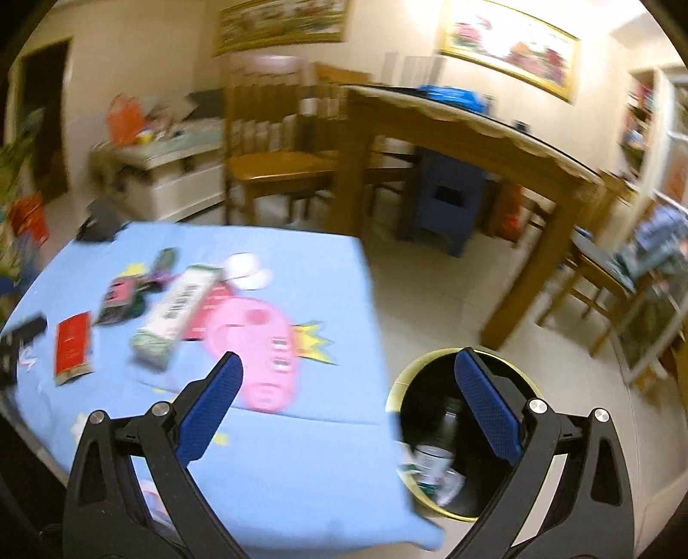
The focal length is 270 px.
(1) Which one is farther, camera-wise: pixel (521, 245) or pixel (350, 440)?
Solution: Pixel (521, 245).
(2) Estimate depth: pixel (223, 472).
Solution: 0.5 feet.
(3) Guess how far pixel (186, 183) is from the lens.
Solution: 4.0 feet.
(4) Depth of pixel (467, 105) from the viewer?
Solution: 3.2 feet.
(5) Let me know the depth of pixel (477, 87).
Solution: 5.1 feet.
